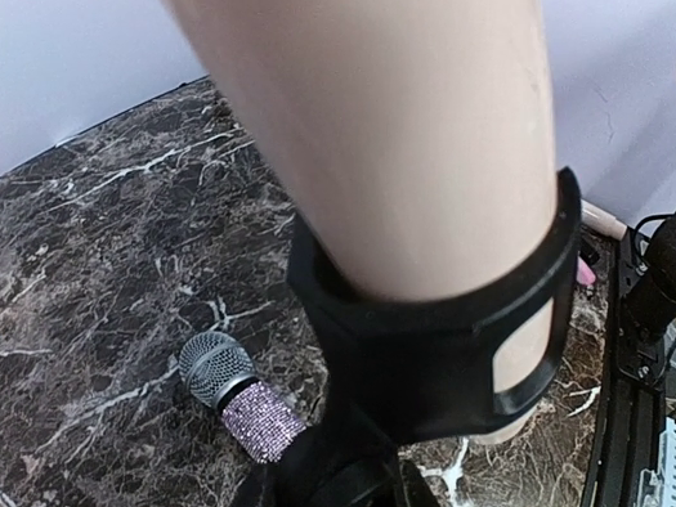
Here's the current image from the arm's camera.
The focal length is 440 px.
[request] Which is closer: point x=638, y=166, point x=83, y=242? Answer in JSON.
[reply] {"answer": "point x=83, y=242"}
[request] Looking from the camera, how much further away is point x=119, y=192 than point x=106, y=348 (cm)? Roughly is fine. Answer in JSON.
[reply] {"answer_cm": 14}
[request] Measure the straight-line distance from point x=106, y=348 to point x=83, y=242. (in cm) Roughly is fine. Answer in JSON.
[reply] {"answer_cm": 13}
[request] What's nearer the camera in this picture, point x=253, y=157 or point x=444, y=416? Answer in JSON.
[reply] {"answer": "point x=444, y=416"}
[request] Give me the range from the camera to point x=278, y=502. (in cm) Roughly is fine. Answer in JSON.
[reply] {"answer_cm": 8}
